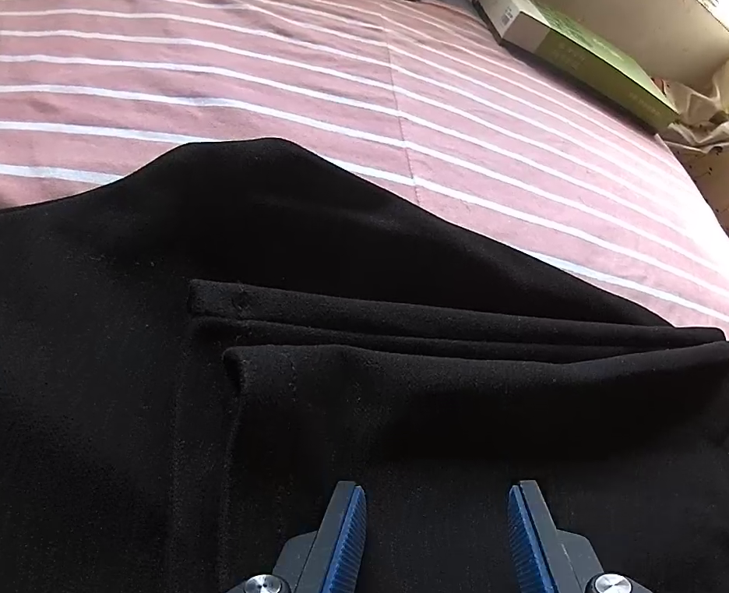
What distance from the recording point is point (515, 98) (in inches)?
13.77

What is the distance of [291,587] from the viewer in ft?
0.24

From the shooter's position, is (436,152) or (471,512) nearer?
(471,512)

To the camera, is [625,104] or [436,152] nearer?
[436,152]

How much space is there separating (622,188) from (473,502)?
1.019 feet

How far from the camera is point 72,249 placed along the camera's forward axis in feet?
0.44

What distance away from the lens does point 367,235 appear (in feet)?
0.55

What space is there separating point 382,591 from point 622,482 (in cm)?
10.4

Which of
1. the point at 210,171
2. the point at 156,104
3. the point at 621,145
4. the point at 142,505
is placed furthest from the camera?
the point at 621,145

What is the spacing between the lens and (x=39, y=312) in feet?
0.39

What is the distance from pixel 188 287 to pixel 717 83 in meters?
0.92

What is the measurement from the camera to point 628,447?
16.2cm

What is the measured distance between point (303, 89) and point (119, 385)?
0.19 meters

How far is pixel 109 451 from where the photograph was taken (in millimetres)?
106

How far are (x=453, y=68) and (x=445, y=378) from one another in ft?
0.93

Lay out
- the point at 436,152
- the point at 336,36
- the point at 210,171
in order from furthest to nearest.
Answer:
the point at 336,36 → the point at 436,152 → the point at 210,171

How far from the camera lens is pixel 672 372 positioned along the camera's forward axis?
0.567 ft

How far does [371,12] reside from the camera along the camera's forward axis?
0.35 meters

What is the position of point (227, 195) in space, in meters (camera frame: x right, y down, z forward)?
(-0.046, -0.034, 0.154)

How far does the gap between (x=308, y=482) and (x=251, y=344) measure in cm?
4.2

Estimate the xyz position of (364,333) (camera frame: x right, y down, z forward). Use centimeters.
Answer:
(0.0, 1.1, 14.9)

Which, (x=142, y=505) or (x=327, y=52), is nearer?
(x=142, y=505)

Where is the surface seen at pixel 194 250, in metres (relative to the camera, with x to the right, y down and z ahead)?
(-0.055, -0.016, 0.149)
